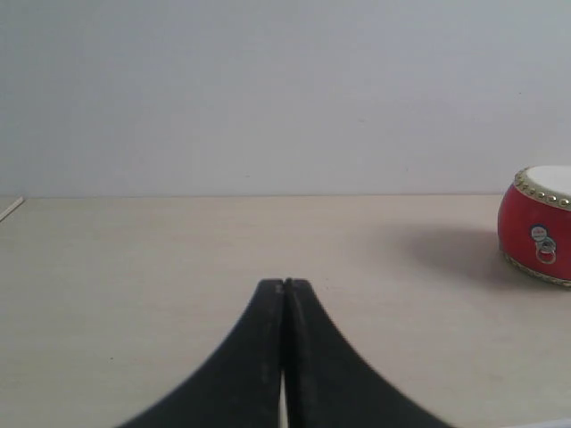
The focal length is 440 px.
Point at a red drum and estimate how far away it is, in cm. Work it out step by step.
Position in the image: (533, 216)
Opposite edges: (534, 167), (534, 275)
Apparent size = 275 - 167 = 108 px
Actual size ≈ 12.8 cm
Depth = focal length × actual size / apparent size = 440 × 12.8 / 108 = 52.1 cm
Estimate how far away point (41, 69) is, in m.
0.603
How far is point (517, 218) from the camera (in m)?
0.493
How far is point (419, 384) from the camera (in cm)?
36.2
